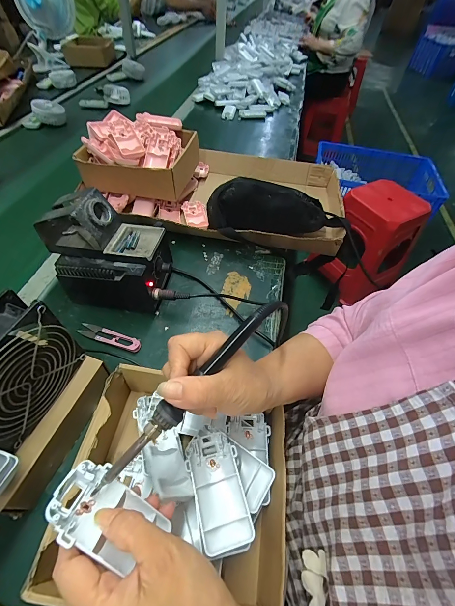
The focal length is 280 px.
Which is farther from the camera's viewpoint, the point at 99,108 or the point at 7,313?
the point at 99,108

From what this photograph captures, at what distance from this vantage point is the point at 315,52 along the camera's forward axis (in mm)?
1827

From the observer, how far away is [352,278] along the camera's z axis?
1.333m

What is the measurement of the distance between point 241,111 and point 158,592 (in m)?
1.250

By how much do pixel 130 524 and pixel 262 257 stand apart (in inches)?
18.38

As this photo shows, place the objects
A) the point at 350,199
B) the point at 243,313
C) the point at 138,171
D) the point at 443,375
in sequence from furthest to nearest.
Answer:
the point at 350,199 > the point at 138,171 > the point at 243,313 > the point at 443,375

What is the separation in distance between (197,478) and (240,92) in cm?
131.0

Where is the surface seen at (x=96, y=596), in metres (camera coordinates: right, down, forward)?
(-0.079, 0.178, 0.170)

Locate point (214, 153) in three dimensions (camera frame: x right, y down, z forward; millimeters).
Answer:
(-32, -384, 722)

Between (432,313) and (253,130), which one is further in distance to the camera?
(253,130)

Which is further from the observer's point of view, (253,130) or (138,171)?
(253,130)

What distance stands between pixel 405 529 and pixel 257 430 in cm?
17.2

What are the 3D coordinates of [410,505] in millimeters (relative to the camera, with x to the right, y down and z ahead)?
(127, 141, 195)

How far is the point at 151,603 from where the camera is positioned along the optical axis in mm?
170

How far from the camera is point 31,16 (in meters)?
1.125

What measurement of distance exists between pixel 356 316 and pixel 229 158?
0.558 m

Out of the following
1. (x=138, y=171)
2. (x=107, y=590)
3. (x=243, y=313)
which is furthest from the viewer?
(x=138, y=171)

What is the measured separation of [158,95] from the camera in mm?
1312

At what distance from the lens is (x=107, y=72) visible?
122.2cm

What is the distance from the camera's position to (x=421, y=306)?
0.233m

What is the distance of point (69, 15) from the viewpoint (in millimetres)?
1191

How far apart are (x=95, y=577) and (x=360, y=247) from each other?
127.4cm

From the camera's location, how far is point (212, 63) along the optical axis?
54.58 inches
